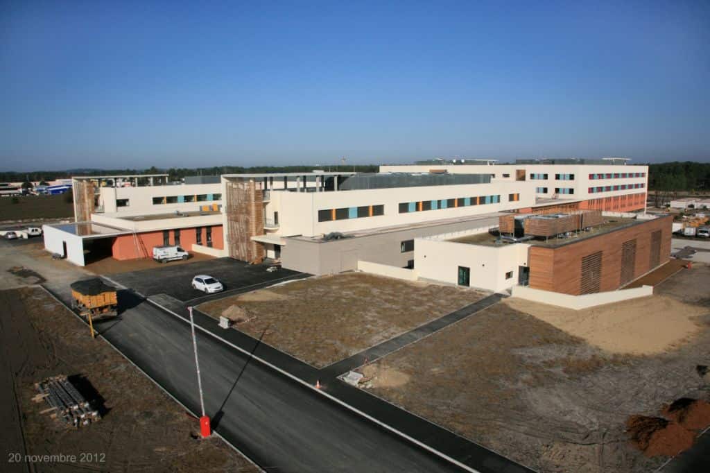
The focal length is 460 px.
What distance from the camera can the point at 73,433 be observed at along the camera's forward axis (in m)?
15.2

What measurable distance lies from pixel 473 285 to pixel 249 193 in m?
20.7

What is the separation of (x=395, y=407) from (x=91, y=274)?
104 feet

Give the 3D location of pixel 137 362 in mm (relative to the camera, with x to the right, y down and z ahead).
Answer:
(-9807, 5678, 20750)

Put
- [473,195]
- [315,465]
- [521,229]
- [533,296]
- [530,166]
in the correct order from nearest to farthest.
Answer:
[315,465] → [533,296] → [521,229] → [473,195] → [530,166]

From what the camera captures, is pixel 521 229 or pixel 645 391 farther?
pixel 521 229

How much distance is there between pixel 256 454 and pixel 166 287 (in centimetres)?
2209

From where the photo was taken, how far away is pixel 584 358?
20797mm

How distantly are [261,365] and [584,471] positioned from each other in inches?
505

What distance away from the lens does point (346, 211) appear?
1594 inches

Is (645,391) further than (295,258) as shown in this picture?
No

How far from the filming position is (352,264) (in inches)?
1480

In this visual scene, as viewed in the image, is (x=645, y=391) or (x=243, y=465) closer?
(x=243, y=465)

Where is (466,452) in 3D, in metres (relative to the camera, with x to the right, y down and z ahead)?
(3.42, 6.60, 14.05)

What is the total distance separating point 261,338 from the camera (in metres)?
23.2

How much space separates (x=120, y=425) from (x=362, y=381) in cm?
879

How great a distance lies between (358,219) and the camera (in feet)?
136

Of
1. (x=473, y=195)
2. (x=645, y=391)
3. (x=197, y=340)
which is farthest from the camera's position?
(x=473, y=195)

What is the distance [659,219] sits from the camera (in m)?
45.2

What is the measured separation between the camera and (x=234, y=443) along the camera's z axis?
14594 mm

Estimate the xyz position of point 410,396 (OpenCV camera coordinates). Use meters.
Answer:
(2.10, 6.08, 17.48)

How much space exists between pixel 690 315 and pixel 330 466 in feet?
83.6

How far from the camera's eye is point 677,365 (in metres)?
20.3
